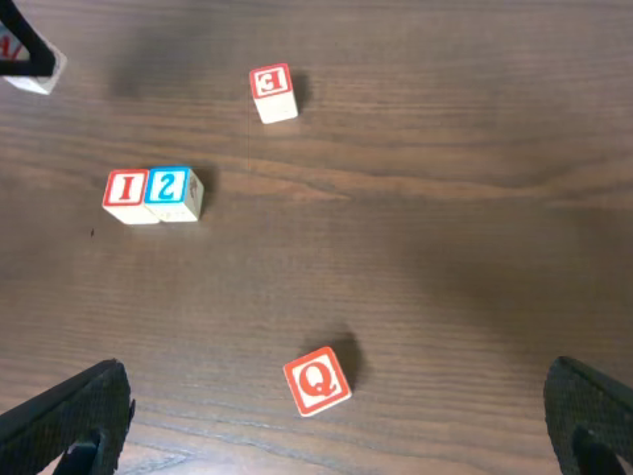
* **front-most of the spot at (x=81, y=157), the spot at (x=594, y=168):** the spot at (x=594, y=168)
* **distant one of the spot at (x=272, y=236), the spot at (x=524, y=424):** the spot at (x=272, y=236)
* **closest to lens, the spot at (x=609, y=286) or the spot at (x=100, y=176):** the spot at (x=609, y=286)
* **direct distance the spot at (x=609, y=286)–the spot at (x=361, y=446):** 0.188 m
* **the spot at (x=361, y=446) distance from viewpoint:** 0.253 m
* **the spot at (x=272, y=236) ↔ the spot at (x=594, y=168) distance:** 0.238 m
